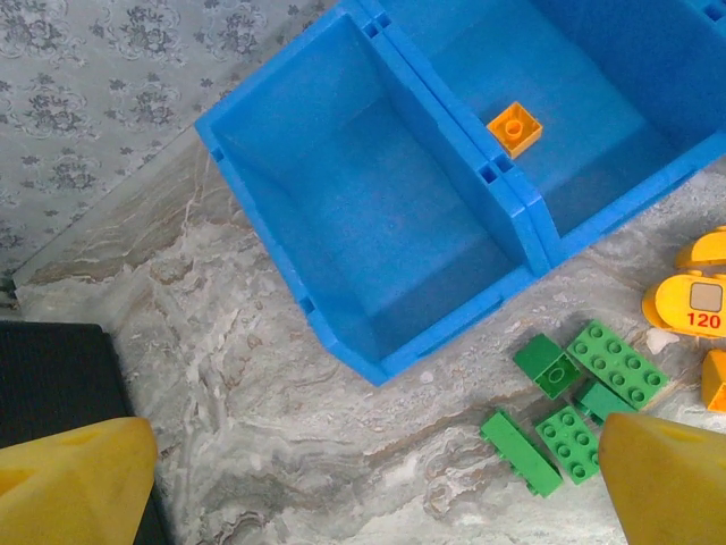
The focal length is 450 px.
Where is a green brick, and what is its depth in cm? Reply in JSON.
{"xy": [565, 434], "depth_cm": 32.5}
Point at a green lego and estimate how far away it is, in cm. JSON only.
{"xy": [515, 447], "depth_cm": 32.1}
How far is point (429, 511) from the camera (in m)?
0.360
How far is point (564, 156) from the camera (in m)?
0.367
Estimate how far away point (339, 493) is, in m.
0.382
